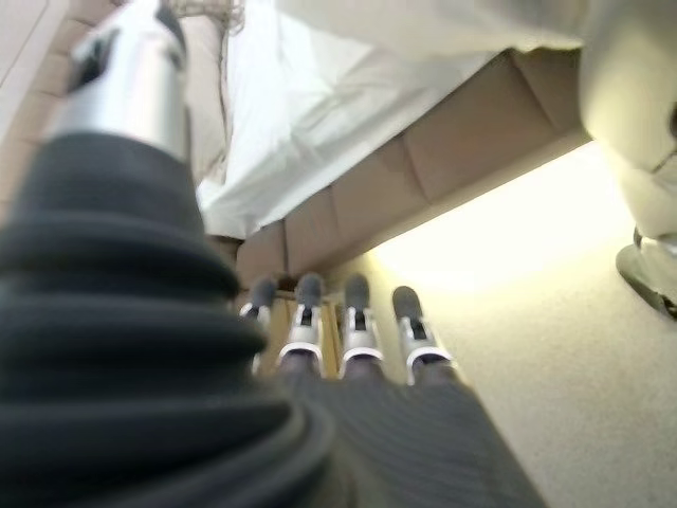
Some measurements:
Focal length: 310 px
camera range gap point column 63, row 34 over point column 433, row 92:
476 millimetres.
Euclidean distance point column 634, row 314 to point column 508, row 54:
453 millimetres.
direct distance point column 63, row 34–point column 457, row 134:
1243 millimetres.
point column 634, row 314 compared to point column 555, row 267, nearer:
Point column 634, row 314.
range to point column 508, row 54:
473 millimetres.
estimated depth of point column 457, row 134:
527 millimetres.
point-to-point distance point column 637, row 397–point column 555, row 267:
230 millimetres.
